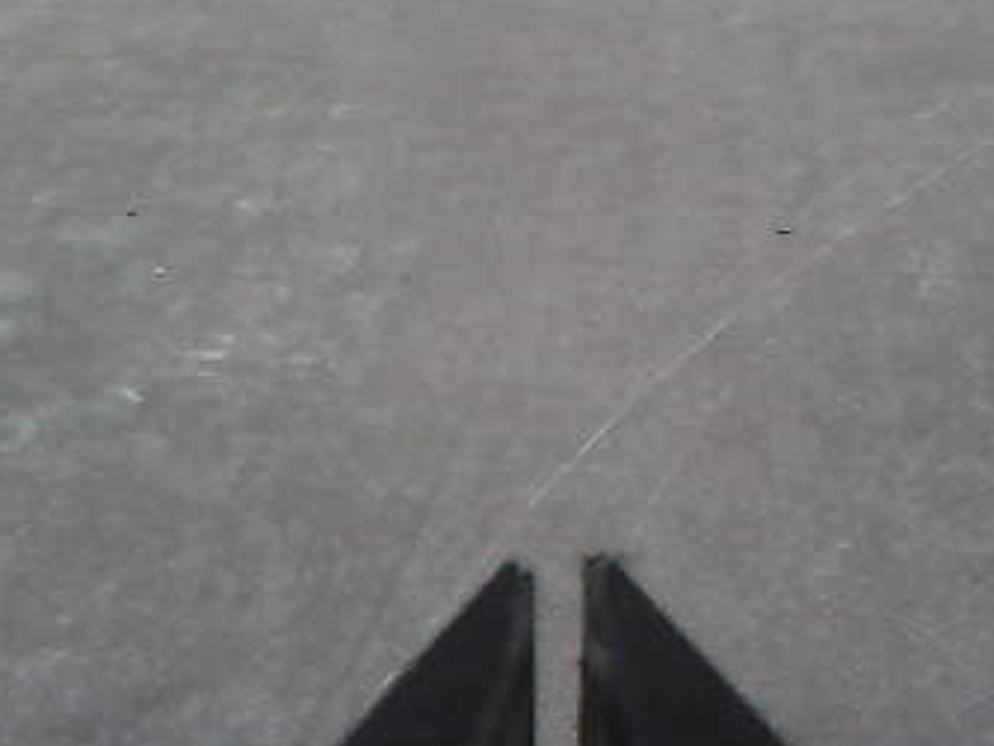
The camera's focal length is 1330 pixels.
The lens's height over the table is 8.6 inches.
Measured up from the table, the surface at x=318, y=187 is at 0.0 inches.
